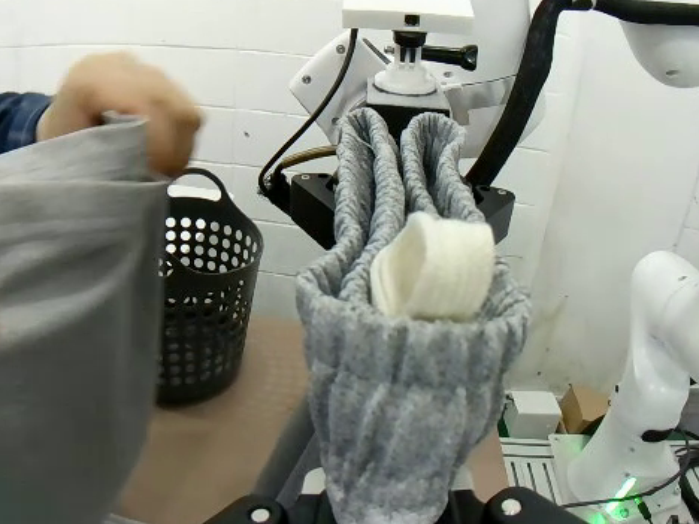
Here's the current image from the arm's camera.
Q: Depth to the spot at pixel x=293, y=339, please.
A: 0.82 m
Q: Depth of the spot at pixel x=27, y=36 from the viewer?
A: 1.53 m
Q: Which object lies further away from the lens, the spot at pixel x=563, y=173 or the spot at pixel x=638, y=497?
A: The spot at pixel x=563, y=173
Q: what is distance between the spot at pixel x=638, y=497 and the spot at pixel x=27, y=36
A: 2.12 m
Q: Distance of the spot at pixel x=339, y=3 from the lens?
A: 1.51 m
